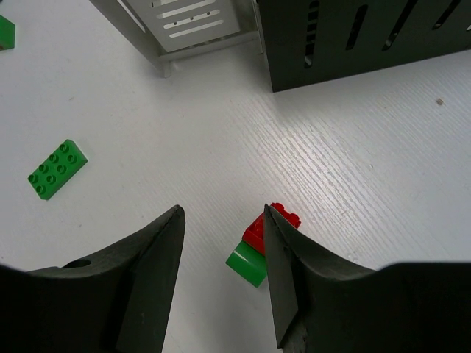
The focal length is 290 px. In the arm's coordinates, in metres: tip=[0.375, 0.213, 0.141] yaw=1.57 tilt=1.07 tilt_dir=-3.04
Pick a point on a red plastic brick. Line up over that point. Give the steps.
Red plastic brick: pixel (252, 237)
Spot straight below the gripper: (252, 221)
Error right in the picture: about 0.006 m
Error up in the picture: about -0.013 m
Picture right, in the arm's axes = (cos(yaw), sin(yaw)) = (cos(1.57), sin(1.57)) = (0.001, 1.000)
Picture up, in the arm's axes = (-sin(yaw), cos(yaw)) = (-1.000, 0.001)
Move = error right * picture right + error up * picture up = 0.006 * (0.001, 1.000) + (-0.013) * (-1.000, 0.001) = (0.013, 0.006) m
Target = tip + move = (0.375, 0.213) + (0.013, 0.006) = (0.388, 0.219) m
Length of the move = sqrt(0.013^2 + 0.006^2) = 0.014 m
Already lined up (within 0.02 m)? 0.014 < 0.02, so yes
